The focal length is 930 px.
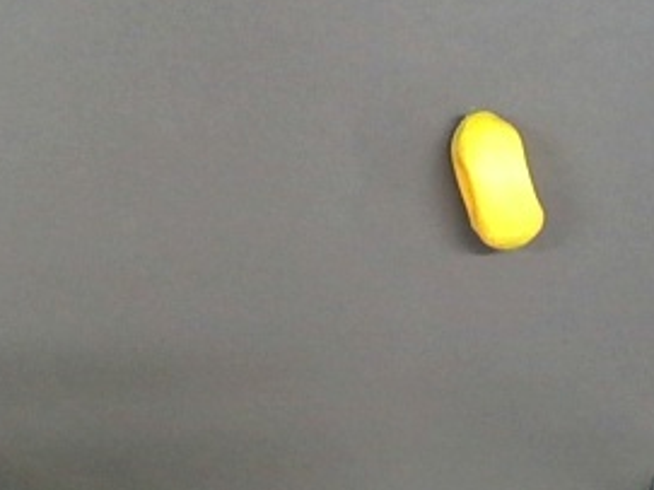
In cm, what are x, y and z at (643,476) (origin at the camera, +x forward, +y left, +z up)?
(64.3, -21.6, -15.9)

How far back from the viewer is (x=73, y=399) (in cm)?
62.0

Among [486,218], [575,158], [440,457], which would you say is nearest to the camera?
[486,218]

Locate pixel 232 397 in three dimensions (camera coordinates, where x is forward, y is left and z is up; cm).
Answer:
(62.3, 6.3, -10.2)

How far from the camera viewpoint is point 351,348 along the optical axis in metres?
0.62

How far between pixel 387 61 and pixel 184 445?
288mm

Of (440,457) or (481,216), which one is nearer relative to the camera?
(481,216)

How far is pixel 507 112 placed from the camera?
59.0 cm

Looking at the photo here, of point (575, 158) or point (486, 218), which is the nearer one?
point (486, 218)

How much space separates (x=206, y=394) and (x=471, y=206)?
0.22 m

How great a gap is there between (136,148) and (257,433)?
0.21 metres

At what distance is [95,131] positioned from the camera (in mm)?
585

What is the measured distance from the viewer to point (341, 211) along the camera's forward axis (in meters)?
0.60

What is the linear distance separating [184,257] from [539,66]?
10.06 inches

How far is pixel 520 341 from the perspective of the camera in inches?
24.42

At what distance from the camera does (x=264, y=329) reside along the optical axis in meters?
0.61

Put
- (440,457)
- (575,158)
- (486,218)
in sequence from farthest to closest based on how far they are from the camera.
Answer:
(440,457)
(575,158)
(486,218)

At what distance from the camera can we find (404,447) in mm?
633

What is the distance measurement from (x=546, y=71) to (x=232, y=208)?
0.708 ft

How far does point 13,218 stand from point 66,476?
7.12 inches

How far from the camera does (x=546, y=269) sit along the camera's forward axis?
2.005ft

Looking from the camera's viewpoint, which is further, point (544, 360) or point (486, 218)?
point (544, 360)

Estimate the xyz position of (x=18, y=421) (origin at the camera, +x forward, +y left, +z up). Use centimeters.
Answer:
(62.2, 20.9, -11.9)
